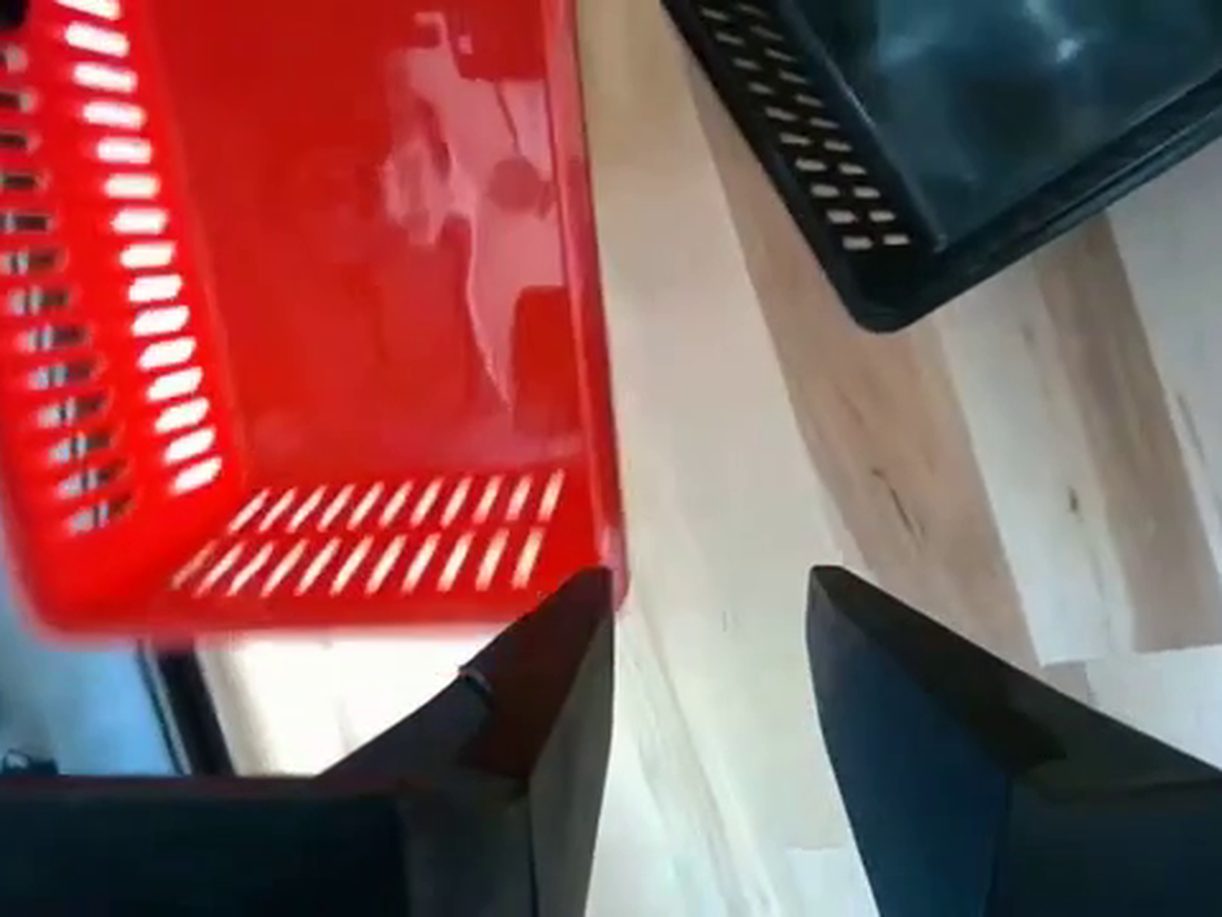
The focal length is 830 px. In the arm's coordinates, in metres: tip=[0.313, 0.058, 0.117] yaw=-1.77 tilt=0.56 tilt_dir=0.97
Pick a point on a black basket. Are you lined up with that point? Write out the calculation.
Black basket: at (953, 123)
Going straight down, the gripper lands at: (931, 475)
Offset right in the image ≈ 0.003 m
Offset up in the image ≈ 0.089 m
Image right, in the arm's axes = (cos(yaw), sin(yaw)) = (cos(-1.77), sin(-1.77)) = (-0.198, -0.980)
Image up, in the arm's axes = (-sin(yaw), cos(yaw)) = (0.980, -0.198)
Move = offset right × image right + offset up × image up = 0.003 × (-0.198, -0.980) + 0.089 × (0.980, -0.198) = (0.087, -0.021) m
Goal = tip + move = (0.313, 0.058) + (0.087, -0.021) = (0.400, 0.037) m
Distance to move = √(0.087² + (-0.021)²) = 0.089 m
Lined up (within 0.02 m)? 0.089 ≥ 0.02, so no
